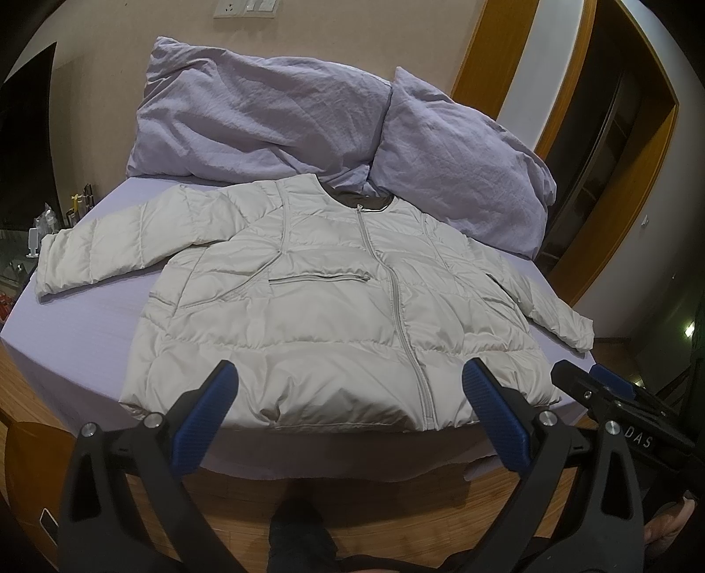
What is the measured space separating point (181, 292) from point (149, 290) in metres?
0.07

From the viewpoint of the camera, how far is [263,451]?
0.21m

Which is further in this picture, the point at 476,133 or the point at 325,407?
the point at 476,133

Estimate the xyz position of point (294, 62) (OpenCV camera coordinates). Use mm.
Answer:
(-126, -502, 443)

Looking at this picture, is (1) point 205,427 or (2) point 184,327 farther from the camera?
(2) point 184,327

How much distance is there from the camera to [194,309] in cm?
26.5

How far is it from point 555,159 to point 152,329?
1742 millimetres

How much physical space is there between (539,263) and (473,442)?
5.609 ft

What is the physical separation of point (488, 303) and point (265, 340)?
0.34 metres

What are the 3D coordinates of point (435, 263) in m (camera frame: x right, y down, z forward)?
(0.145, -0.040, 0.451)

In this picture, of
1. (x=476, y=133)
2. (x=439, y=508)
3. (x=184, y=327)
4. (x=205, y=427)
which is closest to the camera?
(x=205, y=427)

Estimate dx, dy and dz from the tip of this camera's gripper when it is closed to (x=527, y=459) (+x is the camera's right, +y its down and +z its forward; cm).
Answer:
(5.2, 1.6, -7.6)

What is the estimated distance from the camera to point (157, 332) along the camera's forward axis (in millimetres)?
228

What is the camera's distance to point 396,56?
1.651 feet

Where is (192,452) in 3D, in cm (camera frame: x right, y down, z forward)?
(-5.0, 5.2, 6.3)

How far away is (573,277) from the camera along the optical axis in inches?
53.35

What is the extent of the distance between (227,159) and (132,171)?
29.6cm

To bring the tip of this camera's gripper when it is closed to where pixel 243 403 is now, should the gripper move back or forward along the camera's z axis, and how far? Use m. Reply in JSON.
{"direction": "forward", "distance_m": 0.054}

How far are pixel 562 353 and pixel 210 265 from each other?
650mm

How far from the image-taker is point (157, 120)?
16.77 inches

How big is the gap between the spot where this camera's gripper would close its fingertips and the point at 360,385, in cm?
9.6

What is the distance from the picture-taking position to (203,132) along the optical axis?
0.47 metres

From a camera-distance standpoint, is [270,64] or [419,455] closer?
[419,455]

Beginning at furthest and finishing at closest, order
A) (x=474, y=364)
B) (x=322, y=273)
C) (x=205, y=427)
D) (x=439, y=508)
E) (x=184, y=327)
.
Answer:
(x=439, y=508)
(x=322, y=273)
(x=184, y=327)
(x=474, y=364)
(x=205, y=427)

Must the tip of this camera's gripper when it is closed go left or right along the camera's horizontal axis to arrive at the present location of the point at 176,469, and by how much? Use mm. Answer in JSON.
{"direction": "left", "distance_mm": 49}

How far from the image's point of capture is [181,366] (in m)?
0.21

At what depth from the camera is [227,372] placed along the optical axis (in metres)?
0.10
